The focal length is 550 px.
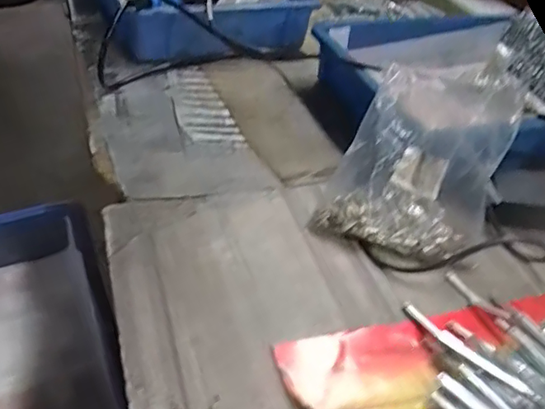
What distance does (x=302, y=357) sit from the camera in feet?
1.35

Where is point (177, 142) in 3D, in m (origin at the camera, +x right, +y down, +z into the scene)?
(-0.103, -0.068, 0.597)

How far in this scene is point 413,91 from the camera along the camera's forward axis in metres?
0.53

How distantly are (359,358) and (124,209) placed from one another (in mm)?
249

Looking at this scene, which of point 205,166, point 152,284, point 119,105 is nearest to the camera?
point 152,284

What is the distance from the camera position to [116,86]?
26.56 inches

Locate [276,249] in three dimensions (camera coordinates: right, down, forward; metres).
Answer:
(0.004, 0.041, 0.496)

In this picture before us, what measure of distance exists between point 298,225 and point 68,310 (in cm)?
27.2

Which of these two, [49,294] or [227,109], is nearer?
[49,294]

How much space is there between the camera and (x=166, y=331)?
0.41 m

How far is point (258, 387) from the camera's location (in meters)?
0.39

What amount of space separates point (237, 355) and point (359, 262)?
0.15 metres

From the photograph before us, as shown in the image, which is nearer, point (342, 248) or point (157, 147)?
point (342, 248)

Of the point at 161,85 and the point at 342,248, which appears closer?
the point at 342,248

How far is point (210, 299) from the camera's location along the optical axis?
0.45 m

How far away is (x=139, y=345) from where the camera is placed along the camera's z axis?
402 mm

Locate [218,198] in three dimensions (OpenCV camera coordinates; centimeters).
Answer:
(-5.3, -0.6, 54.0)

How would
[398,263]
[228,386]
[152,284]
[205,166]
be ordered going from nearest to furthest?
[228,386], [152,284], [398,263], [205,166]

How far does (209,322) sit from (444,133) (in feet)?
0.93

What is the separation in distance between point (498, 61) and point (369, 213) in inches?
13.38

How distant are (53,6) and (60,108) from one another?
2.034 feet

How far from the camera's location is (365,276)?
485 mm

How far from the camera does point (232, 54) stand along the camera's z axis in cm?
75.9
